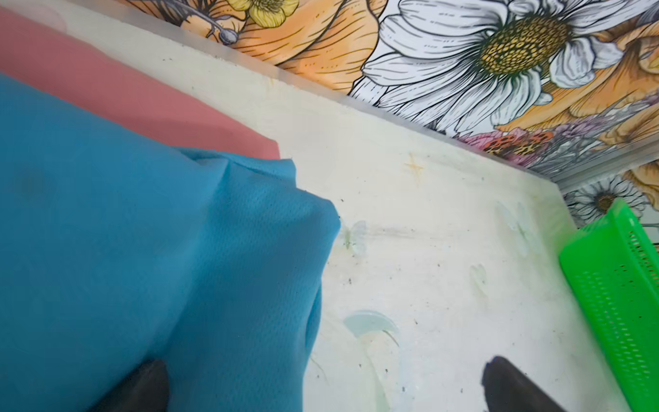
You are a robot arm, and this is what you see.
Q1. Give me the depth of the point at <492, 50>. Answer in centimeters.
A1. 34.7 centimeters.

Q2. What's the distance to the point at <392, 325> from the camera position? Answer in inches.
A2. 9.9 inches.

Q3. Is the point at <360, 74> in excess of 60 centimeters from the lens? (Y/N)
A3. N.

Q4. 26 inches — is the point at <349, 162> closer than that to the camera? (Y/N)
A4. Y.

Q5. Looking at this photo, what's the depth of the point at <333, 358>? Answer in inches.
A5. 8.2 inches.

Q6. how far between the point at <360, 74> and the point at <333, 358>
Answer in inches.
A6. 10.0 inches.

